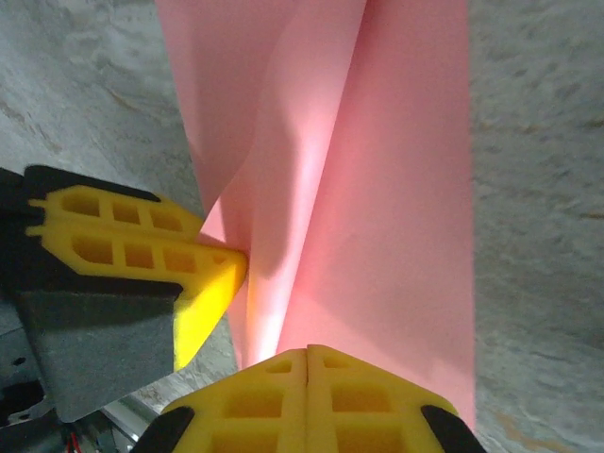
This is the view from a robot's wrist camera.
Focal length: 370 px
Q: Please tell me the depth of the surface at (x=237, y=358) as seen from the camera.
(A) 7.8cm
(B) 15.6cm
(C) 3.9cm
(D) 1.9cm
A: B
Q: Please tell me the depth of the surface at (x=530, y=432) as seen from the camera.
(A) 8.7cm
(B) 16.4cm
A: A
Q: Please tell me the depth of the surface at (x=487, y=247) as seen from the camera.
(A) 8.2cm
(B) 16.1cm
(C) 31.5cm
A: A
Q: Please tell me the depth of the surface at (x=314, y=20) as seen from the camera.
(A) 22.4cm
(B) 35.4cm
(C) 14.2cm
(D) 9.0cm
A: D
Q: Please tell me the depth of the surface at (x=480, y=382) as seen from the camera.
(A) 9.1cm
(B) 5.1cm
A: A
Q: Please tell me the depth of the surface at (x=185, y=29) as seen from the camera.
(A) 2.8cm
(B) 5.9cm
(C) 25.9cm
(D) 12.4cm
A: D
